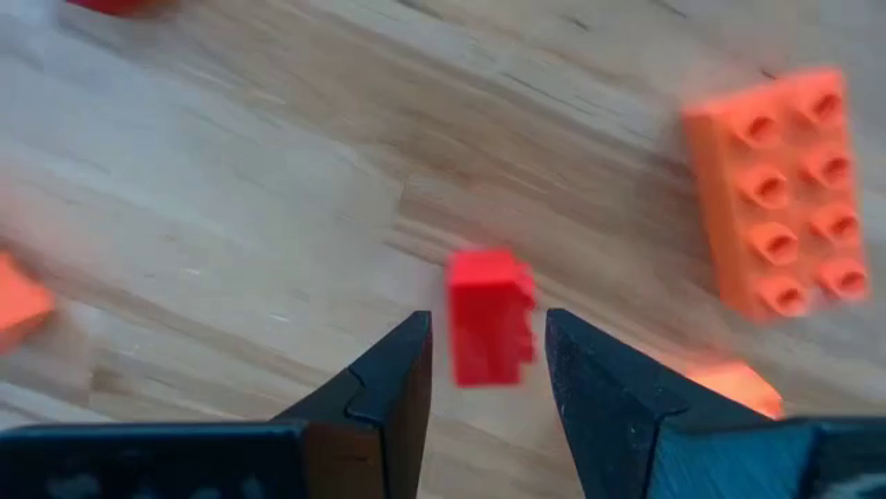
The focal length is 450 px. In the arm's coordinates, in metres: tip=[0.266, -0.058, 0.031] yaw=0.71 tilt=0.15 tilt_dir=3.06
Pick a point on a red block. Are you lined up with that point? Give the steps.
Red block: at (490, 279)
Where the gripper would land: (496, 316)
Error right in the picture ≈ -0.001 m
Error up in the picture ≈ 0.009 m
Picture right, in the arm's axes = (cos(yaw), sin(yaw)) = (cos(0.71), sin(0.71)) = (0.758, 0.652)
Picture up, in the arm's axes = (-sin(yaw), cos(yaw)) = (-0.652, 0.758)
Move = error right × picture right + error up × picture up = -0.001 × (0.758, 0.652) + 0.009 × (-0.652, 0.758) = (-0.007, 0.006) m
Target = tip + move = (0.266, -0.058) + (-0.007, 0.006) = (0.259, -0.052) m
Length of the move = √((-0.007)² + 0.006²) = 0.009 m
Lined up (within 0.02 m)? 0.009 < 0.02, so yes
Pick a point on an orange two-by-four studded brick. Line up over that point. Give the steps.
Orange two-by-four studded brick: at (767, 133)
Where the gripper would land: (496, 316)
Error right in the picture ≈ 0.069 m
Error up in the picture ≈ 0.046 m
Picture right, in the arm's axes = (cos(yaw), sin(yaw)) = (cos(0.71), sin(0.71)) = (0.758, 0.652)
Picture up, in the arm's axes = (-sin(yaw), cos(yaw)) = (-0.652, 0.758)
Move = error right × picture right + error up × picture up = 0.069 × (0.758, 0.652) + 0.046 × (-0.652, 0.758) = (0.022, 0.080) m
Target = tip + move = (0.266, -0.058) + (0.022, 0.080) = (0.288, 0.022) m
Length of the move = √(0.022² + 0.080²) = 0.083 m
Lined up already (within 0.02 m)? 0.083 ≥ 0.02, so no
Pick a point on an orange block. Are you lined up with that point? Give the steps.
Orange block: at (25, 298)
Where the gripper would land: (496, 316)
Error right in the picture ≈ -0.162 m
Error up in the picture ≈ -0.011 m (measured parallel to the ground, though from here the point appears above the landing spot)
Picture right, in the arm's axes = (cos(yaw), sin(yaw)) = (cos(0.71), sin(0.71)) = (0.758, 0.652)
Picture up, in the arm's axes = (-sin(yaw), cos(yaw)) = (-0.652, 0.758)
Move = error right × picture right + error up × picture up = -0.162 × (0.758, 0.652) + (-0.011) × (-0.652, 0.758) = (-0.116, -0.114) m
Target = tip + move = (0.266, -0.058) + (-0.116, -0.114) = (0.150, -0.172) m
Length of the move = √((-0.116)² + (-0.114)²) = 0.163 m
Lined up (within 0.02 m)? 0.163 ≥ 0.02, so no
